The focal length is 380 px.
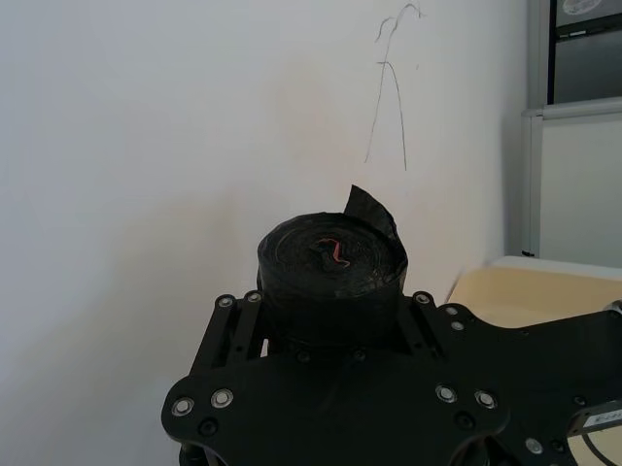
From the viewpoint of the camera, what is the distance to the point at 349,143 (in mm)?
319

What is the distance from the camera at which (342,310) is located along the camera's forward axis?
0.12 m

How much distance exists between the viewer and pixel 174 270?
0.653 ft

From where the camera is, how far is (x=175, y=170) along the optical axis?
0.19 m

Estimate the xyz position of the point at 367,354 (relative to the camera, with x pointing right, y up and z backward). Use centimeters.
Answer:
(1.8, -3.8, -11.9)

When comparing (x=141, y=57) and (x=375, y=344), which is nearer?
(x=375, y=344)

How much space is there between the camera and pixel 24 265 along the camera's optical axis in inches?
5.76

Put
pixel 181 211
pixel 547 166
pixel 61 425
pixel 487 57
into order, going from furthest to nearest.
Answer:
pixel 547 166, pixel 487 57, pixel 181 211, pixel 61 425

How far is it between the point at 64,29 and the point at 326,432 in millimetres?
174

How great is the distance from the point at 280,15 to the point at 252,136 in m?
0.08

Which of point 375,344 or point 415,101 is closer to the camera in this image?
point 375,344

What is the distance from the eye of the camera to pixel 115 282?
17.5cm

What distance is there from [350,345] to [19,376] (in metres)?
0.13

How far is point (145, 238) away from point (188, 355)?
71mm

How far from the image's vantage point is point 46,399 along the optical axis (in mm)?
156

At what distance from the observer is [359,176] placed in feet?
1.10

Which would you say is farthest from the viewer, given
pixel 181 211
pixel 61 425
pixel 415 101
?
pixel 415 101

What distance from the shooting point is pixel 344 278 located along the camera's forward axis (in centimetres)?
13.1

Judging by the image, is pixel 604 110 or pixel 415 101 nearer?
pixel 415 101

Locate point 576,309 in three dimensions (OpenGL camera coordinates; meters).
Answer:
(0.378, -0.106, -0.536)

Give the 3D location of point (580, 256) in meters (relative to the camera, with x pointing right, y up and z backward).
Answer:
(0.560, -0.046, -0.783)

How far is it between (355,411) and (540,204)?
2.787ft

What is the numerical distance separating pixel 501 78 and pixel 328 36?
54.3 centimetres
